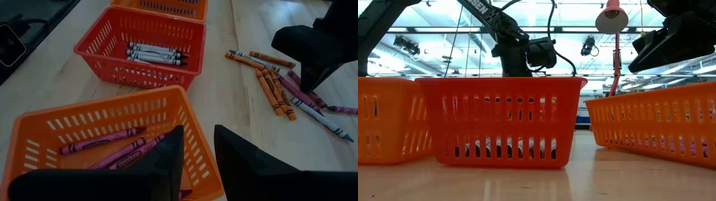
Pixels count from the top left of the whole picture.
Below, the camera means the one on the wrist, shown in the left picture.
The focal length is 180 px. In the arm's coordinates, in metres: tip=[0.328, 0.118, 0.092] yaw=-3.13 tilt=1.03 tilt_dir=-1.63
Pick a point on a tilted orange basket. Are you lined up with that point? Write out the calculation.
Tilted orange basket: pixel (66, 131)
Going straight down, the gripper lands at: (179, 180)
Offset right in the picture ≈ -0.118 m
Offset up in the picture ≈ 0.036 m
Picture right, in the arm's axes = (cos(yaw), sin(yaw)) = (cos(-3.13), sin(-3.13)) = (-1.000, -0.012)
Picture up, in the arm's axes = (-sin(yaw), cos(yaw)) = (0.012, -1.000)
Move = offset right × picture right + offset up × picture up = -0.118 × (-1.000, -0.012) + 0.036 × (0.012, -1.000) = (0.118, -0.035) m
Target = tip + move = (0.328, 0.118) + (0.118, -0.035) = (0.446, 0.083) m
Distance to move = √(0.118² + (-0.035)²) = 0.123 m
Lined up (within 0.02 m)? 0.123 ≥ 0.02, so no
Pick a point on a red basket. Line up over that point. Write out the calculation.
Red basket: pixel (142, 33)
Going straight down, the gripper lands at: (179, 180)
Offset right in the picture ≈ -0.065 m
Offset up in the picture ≈ 0.220 m
Picture right, in the arm's axes = (cos(yaw), sin(yaw)) = (cos(-3.13), sin(-3.13)) = (-1.000, -0.012)
Picture up, in the arm's axes = (-sin(yaw), cos(yaw)) = (0.012, -1.000)
Move = offset right × picture right + offset up × picture up = -0.065 × (-1.000, -0.012) + 0.220 × (0.012, -1.000) = (0.068, -0.219) m
Target = tip + move = (0.328, 0.118) + (0.068, -0.219) = (0.396, -0.101) m
Distance to move = √(0.068² + (-0.219)²) = 0.229 m
Already lined up (within 0.02 m)? 0.229 ≥ 0.02, so no
